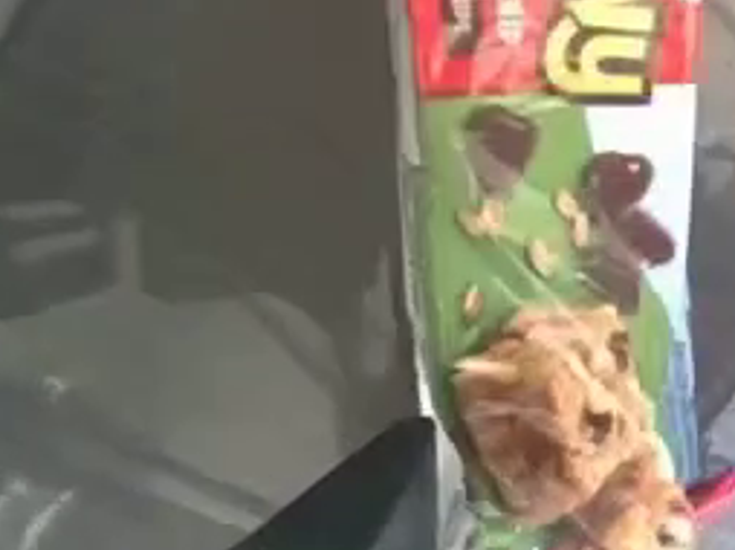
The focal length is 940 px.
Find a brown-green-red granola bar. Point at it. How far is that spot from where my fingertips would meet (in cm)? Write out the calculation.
Where the fingertips would meet: at (589, 460), depth ≈ 10.9 cm
Brown-green-red granola bar: at (545, 218), depth ≈ 8.9 cm
Ahead = object depth − fingertip depth = 8.9 − 10.9 = -2.0 cm
Right of the fingertips ≈ -0.6 cm
Down from the fingertips ≈ -2.6 cm
Total distance = √(ahead² + right² + down²) = √((-2.0)² + (-0.6)² + (-2.6)²) = 3.3 cm
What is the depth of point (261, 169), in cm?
12.0
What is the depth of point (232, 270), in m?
0.12
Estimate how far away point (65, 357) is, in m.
0.12
